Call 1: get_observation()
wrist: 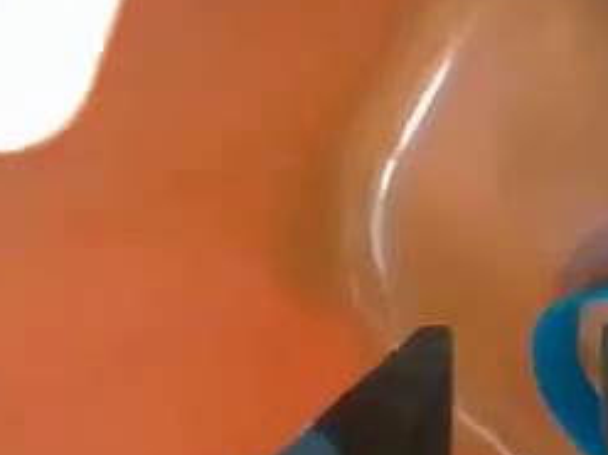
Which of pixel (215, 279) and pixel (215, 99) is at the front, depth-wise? pixel (215, 99)
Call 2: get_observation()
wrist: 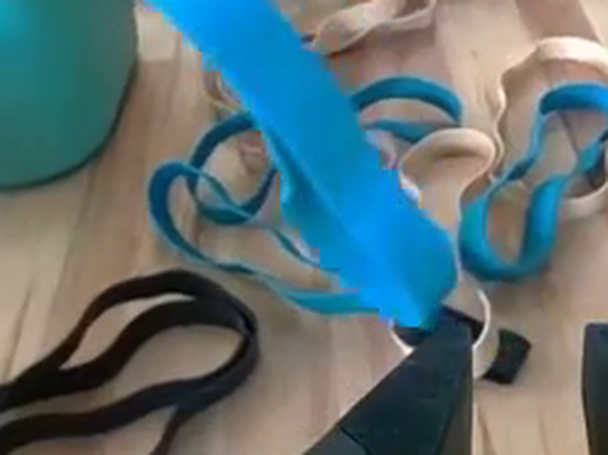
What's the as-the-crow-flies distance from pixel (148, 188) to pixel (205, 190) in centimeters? 2.8 cm
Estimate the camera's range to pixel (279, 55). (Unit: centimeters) 15.6 cm
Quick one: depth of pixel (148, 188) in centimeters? 39.4 cm
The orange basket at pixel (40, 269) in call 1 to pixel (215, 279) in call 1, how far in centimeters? 3.7 cm
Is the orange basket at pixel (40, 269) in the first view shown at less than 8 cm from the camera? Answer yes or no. no
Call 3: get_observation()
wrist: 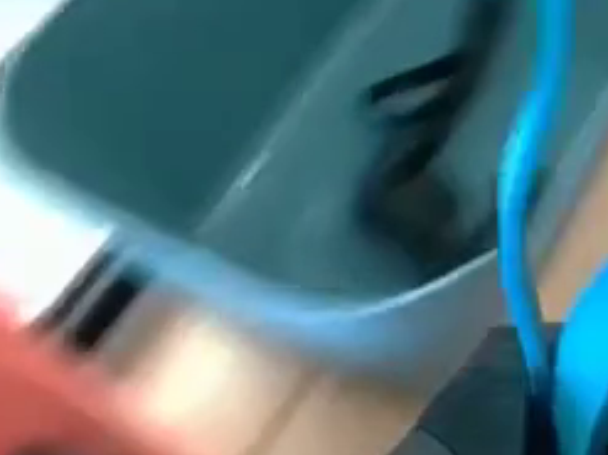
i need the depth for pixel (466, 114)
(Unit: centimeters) 37.1 cm
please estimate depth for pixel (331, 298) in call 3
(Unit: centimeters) 33.6 cm
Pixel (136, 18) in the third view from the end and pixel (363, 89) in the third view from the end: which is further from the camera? pixel (363, 89) in the third view from the end
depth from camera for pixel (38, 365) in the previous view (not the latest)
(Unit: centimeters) 32.8 cm
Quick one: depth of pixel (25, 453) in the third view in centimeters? 31.2 cm
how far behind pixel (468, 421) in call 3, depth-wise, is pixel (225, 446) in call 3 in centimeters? 24.8 cm
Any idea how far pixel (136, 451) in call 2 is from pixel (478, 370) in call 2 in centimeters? 13.3 cm
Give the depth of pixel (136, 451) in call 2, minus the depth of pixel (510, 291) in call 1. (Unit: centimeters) 14.5 cm
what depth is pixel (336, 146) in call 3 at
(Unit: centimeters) 38.2 cm
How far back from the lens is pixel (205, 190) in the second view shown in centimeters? 40.8 cm
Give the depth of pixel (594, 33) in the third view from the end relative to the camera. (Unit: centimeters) 14.7 cm
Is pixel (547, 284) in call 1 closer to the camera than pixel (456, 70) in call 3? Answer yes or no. yes
